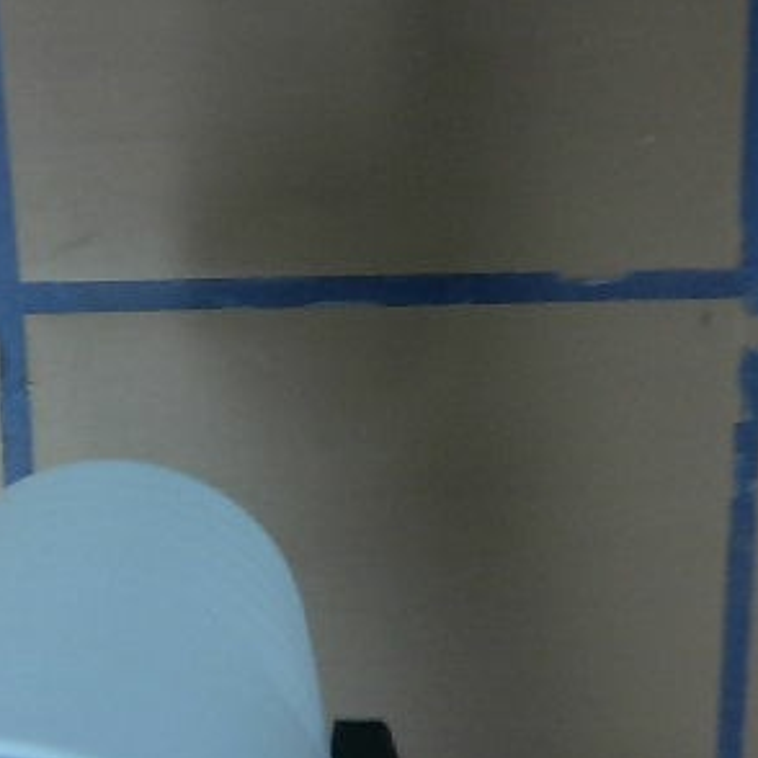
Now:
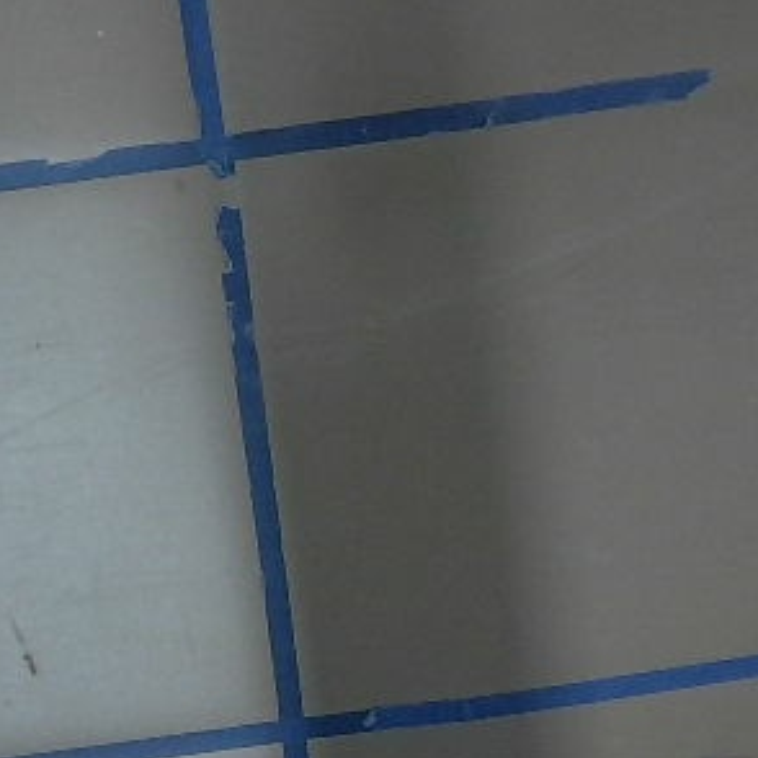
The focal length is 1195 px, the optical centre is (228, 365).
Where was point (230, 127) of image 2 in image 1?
out of view
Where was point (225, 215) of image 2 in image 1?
[751, 355]
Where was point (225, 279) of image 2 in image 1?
[735, 428]
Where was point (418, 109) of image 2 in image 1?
out of view
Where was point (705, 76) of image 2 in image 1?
out of view
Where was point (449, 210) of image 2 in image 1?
out of view
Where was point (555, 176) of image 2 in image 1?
out of view
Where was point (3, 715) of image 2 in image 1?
out of view
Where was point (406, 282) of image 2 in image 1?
out of view
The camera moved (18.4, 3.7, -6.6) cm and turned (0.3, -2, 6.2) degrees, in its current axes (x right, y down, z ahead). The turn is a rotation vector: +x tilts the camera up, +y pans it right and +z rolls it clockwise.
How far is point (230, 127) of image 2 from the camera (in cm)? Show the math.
In image 1: out of view, so can't triangulate
Estimated depth: about 44.4 cm
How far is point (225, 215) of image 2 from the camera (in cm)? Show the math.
In image 1: (751, 355)
Lens distortion: small
Without the rotation = (751, 355) rotated by (-0.3, 2, -6.2) degrees = (797, 302)
Disparity in x = 797 - 225 = 572 px
Pixels from centre = 797 - 228 = 569 px
Depth = (focal length * move right - pixels from centre * move ahead) / disparity = (1195 * 18.4 - 569 * (-6.6)) / 572 = (21988 - (-3755.4)) / 572 = 25743.4 / 572 = 45.0 cm
